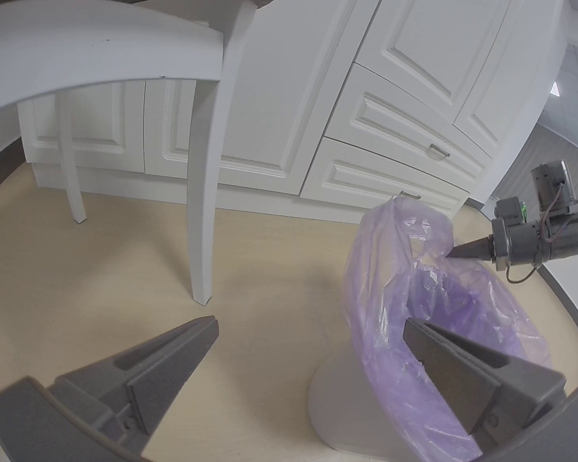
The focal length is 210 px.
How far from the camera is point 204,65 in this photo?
11.5cm

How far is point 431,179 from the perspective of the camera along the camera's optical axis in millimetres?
616

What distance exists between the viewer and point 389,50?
32.5cm

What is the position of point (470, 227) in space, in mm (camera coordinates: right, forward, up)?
(1373, 1212, 13)

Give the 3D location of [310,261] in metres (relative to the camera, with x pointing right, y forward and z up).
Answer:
(0.053, 0.517, -0.078)

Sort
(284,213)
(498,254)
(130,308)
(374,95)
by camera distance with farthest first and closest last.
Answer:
(284,213) > (374,95) > (130,308) > (498,254)

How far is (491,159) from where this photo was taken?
1.960ft

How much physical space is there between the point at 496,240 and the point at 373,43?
447 mm

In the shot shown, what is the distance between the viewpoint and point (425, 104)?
42.3 cm

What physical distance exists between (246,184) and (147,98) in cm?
30.0

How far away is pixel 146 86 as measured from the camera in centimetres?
31.2

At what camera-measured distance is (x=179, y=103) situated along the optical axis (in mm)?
353

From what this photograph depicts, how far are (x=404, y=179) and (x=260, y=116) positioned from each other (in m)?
0.487

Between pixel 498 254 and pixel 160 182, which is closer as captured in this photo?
pixel 498 254

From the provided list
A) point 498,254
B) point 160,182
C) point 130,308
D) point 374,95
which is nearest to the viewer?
point 498,254

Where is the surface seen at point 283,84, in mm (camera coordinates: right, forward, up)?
(-17, 365, 298)

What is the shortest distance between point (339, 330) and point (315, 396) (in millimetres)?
150

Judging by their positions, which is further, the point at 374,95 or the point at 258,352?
the point at 374,95

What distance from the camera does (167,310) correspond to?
326mm

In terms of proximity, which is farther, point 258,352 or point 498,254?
point 258,352

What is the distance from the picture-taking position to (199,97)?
0.149 m

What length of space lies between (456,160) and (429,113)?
261 millimetres

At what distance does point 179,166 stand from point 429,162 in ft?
2.397
